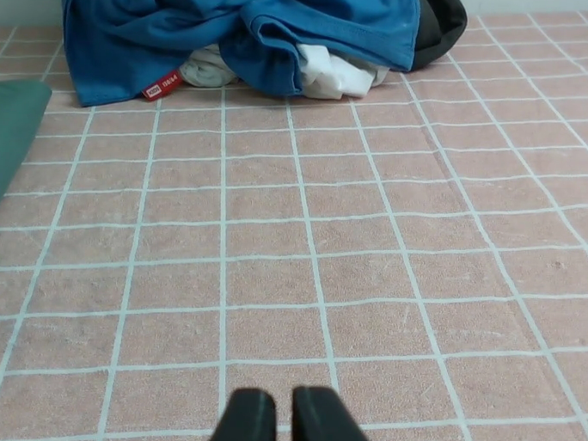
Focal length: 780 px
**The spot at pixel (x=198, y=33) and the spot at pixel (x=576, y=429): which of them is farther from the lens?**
the spot at pixel (x=198, y=33)

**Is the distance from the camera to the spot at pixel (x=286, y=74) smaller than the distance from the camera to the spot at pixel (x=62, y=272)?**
no

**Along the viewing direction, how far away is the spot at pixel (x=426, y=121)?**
approximately 56.0 centimeters

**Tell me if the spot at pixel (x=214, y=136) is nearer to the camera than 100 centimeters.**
yes

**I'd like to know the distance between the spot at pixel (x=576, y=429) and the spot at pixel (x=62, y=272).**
approximately 25.5 centimeters

